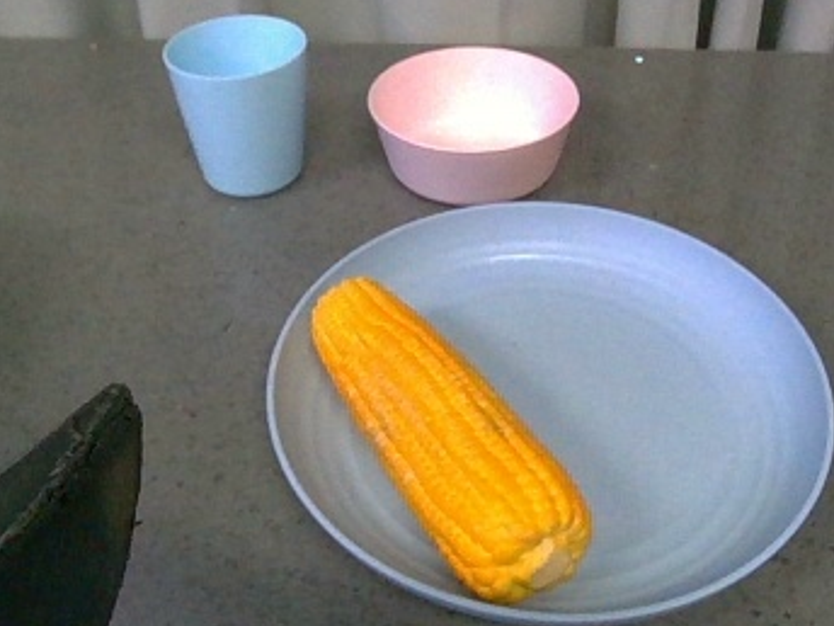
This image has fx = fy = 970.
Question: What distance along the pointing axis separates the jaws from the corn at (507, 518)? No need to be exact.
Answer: 14 centimeters

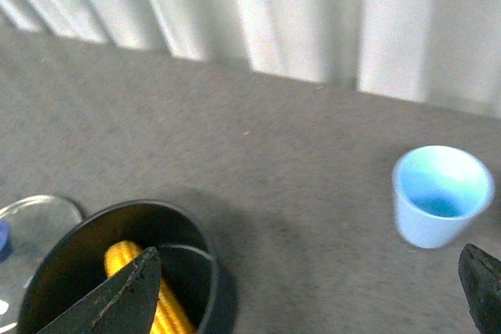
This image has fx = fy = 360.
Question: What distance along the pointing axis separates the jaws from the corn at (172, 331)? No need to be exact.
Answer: 12 centimeters

